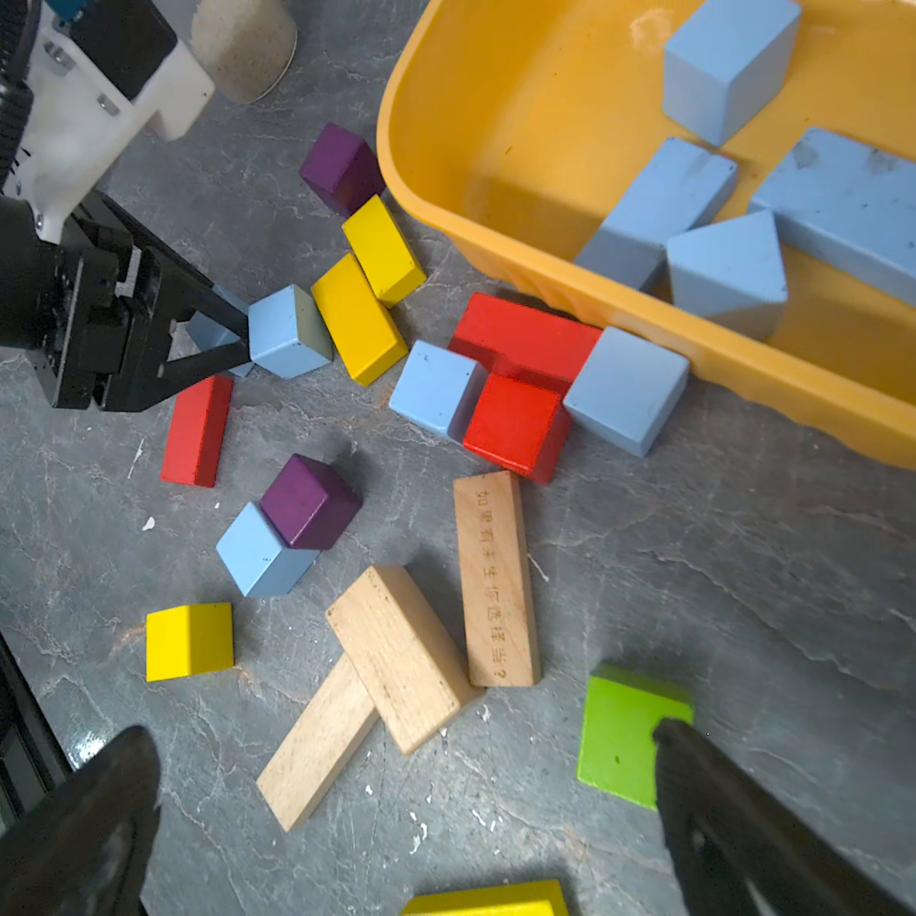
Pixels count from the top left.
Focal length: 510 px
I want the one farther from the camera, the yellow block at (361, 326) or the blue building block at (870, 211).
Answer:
the yellow block
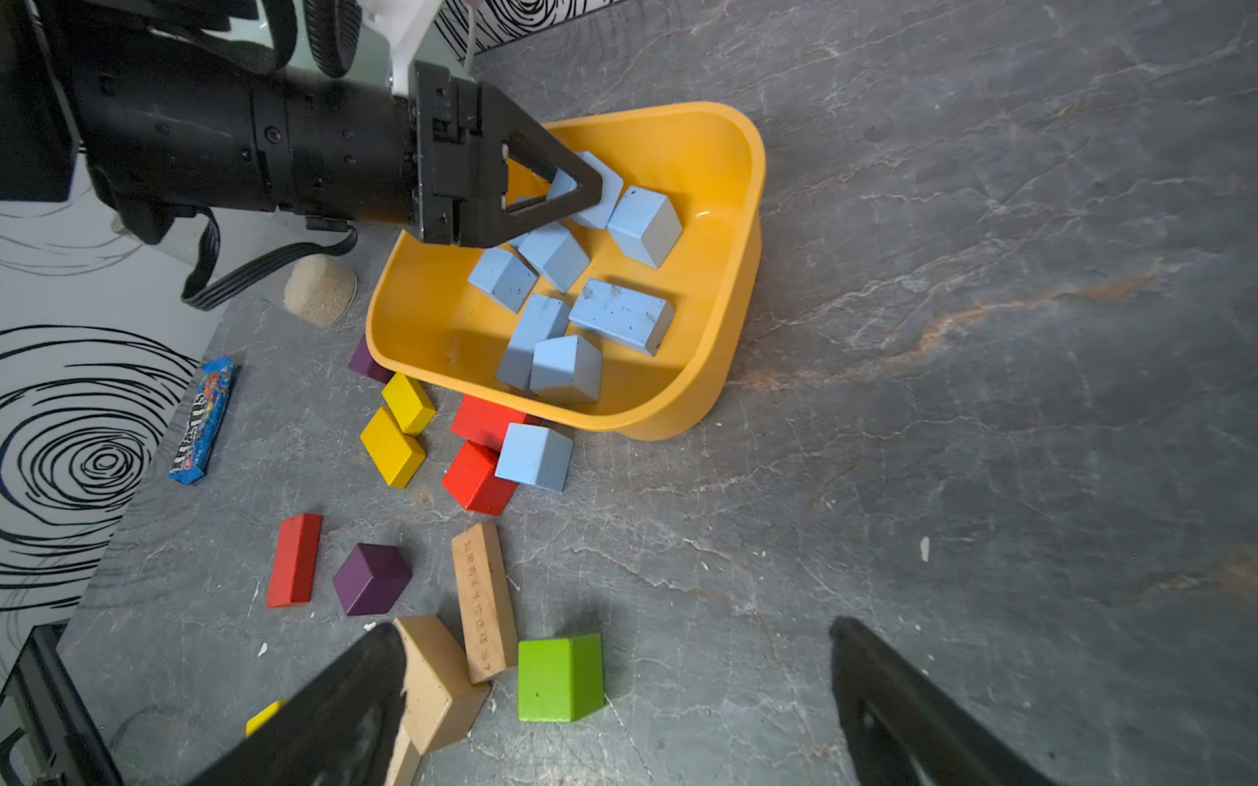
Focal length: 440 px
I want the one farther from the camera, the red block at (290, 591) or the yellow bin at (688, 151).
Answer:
the red block
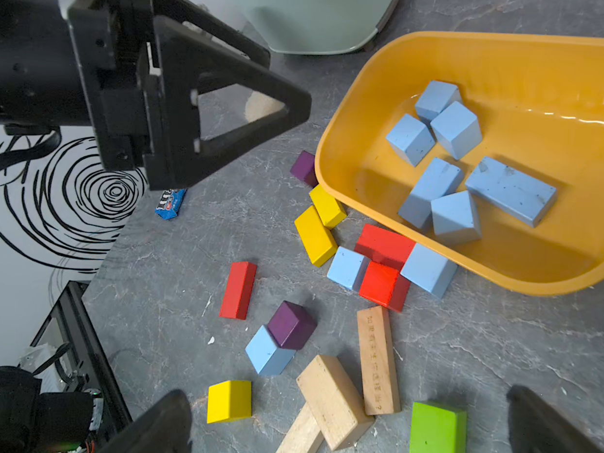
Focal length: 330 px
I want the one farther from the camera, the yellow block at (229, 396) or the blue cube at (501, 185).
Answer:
the yellow block
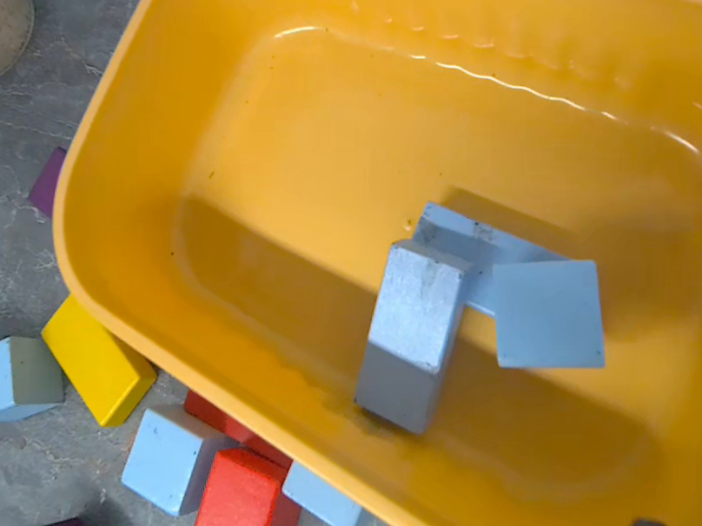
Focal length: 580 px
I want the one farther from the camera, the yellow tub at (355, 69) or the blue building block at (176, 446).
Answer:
the yellow tub
